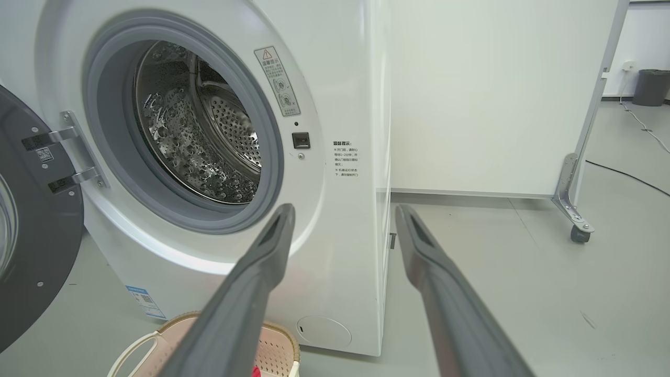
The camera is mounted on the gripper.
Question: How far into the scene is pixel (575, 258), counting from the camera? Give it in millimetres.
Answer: 707mm

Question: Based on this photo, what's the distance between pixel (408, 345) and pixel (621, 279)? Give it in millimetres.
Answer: 596mm

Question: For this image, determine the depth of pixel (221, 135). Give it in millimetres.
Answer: 787mm

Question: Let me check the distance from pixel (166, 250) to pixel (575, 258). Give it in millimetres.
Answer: 1032mm

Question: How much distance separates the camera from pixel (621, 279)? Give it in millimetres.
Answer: 623mm

